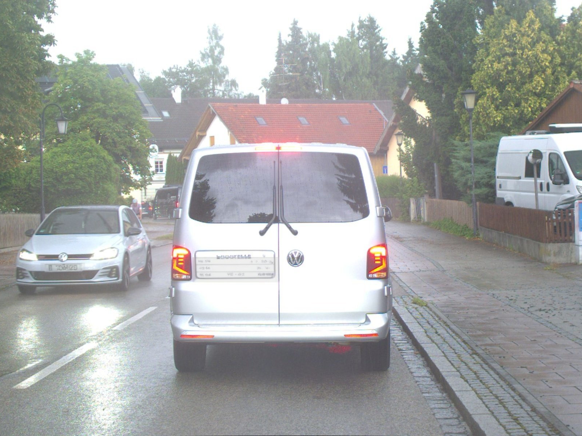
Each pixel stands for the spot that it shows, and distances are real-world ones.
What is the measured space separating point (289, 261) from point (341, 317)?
599 millimetres

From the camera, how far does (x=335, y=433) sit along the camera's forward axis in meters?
8.25

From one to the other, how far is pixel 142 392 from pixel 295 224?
1.79 meters

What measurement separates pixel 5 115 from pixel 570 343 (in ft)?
84.5

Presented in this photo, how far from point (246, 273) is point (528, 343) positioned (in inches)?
128

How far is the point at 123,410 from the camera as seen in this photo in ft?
30.6

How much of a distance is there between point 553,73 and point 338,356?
29277 millimetres

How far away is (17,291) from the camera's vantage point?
20905 millimetres

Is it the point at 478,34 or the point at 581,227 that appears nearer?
the point at 581,227

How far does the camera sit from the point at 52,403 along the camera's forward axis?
931 cm

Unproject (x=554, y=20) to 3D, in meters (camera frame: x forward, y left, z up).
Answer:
(38.87, -8.21, 6.11)

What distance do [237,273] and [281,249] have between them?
0.40 m

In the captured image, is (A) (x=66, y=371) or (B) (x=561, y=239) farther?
(B) (x=561, y=239)

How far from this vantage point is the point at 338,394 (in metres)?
9.77

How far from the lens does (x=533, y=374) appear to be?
9.97 metres

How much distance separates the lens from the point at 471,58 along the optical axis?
139 ft

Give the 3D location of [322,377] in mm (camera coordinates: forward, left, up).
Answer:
(9850, -245, -1250)

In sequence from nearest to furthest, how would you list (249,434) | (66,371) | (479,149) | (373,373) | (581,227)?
(249,434)
(373,373)
(66,371)
(581,227)
(479,149)

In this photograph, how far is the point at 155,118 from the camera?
66.6m

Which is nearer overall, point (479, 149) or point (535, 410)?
point (535, 410)

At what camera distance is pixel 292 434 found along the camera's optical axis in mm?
8029

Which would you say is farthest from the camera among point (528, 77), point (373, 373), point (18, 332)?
point (528, 77)

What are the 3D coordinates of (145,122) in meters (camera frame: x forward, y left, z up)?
(64.26, 7.49, 4.91)
